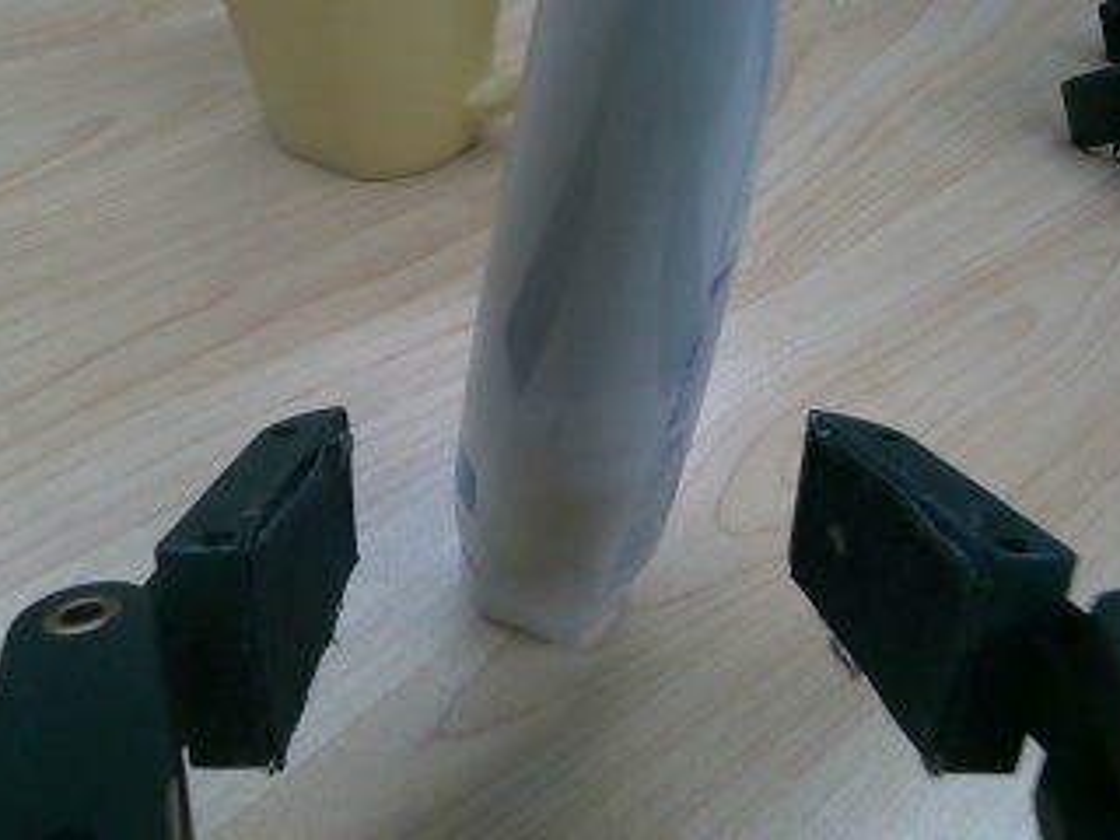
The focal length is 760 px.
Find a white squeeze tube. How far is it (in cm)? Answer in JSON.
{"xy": [631, 180], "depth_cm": 8.2}
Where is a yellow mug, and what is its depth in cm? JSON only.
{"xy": [376, 82], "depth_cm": 20.3}
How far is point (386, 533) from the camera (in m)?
0.167
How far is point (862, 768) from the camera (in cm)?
14.4
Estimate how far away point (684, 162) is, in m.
0.082
